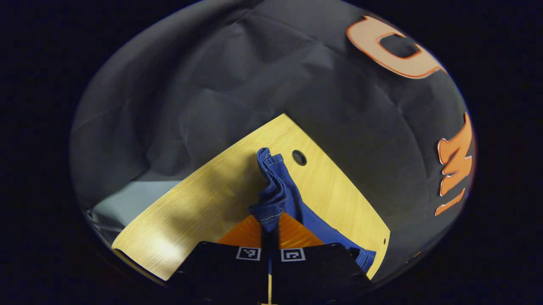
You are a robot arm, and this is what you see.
| the light wooden table at pixel (x=204, y=199) camera range | 182 mm. |
| range to the spot at pixel (x=216, y=252) | 58 mm. |
| depth reading for the spot at pixel (x=195, y=166) | 642 mm. |
| the spot at pixel (x=180, y=166) depth | 643 mm. |
| farther one between the spot at pixel (x=303, y=76) and the spot at pixel (x=362, y=92) | The spot at pixel (x=303, y=76). |
| the spot at pixel (x=205, y=186)-the spot at pixel (x=328, y=106) closer to camera | The spot at pixel (x=205, y=186). |
| the light wooden table at pixel (x=204, y=199) to the spot at pixel (x=362, y=92) dist | 484 mm. |
